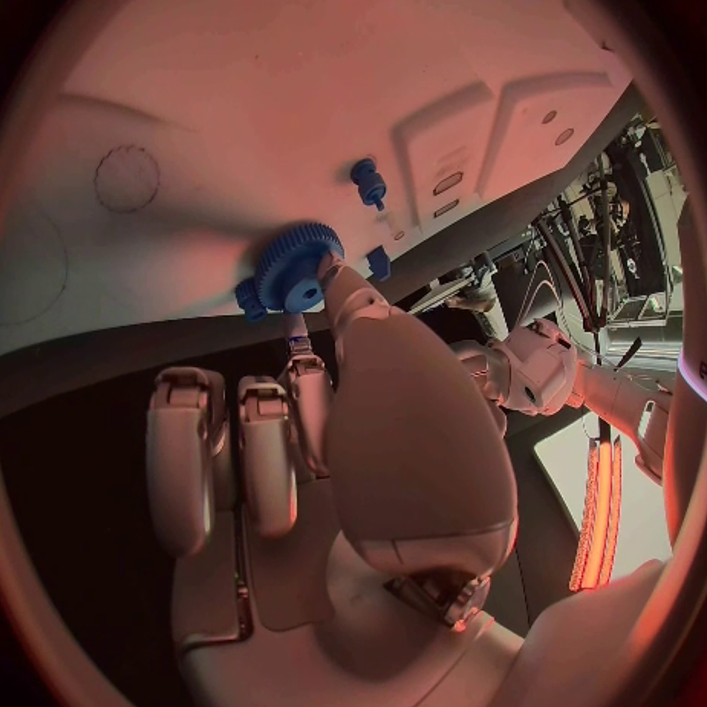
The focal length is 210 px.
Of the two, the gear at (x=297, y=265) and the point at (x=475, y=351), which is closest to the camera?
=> The gear at (x=297, y=265).
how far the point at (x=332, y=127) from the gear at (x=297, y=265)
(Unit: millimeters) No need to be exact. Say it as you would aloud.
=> Sixty-eight millimetres.
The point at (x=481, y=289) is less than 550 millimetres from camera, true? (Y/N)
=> N.
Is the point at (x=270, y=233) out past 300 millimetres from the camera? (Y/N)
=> N.
